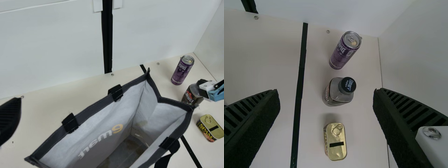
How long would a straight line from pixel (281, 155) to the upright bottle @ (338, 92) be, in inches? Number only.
9.5
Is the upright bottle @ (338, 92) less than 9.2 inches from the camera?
no
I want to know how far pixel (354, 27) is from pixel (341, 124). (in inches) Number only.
14.9
